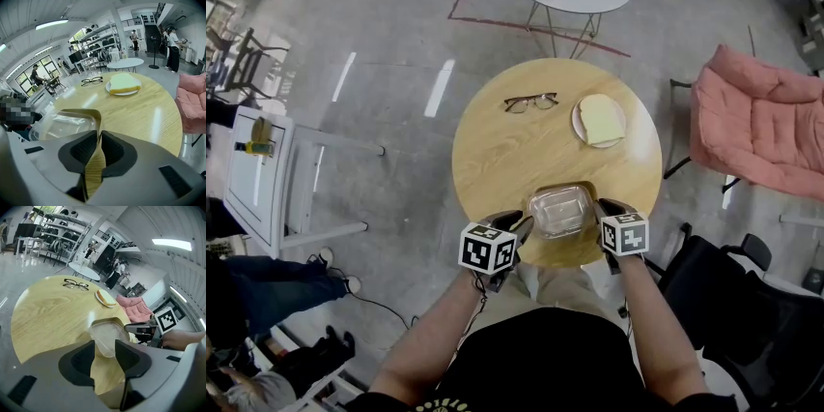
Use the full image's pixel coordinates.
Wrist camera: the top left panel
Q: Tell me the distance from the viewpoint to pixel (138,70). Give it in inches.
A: 70.8 in
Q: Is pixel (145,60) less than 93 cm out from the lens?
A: no
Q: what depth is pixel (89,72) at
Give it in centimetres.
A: 299.9 cm
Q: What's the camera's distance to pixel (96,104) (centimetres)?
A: 22.9 cm
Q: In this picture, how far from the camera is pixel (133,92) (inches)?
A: 8.0 in
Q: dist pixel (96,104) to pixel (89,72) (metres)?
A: 3.288 m
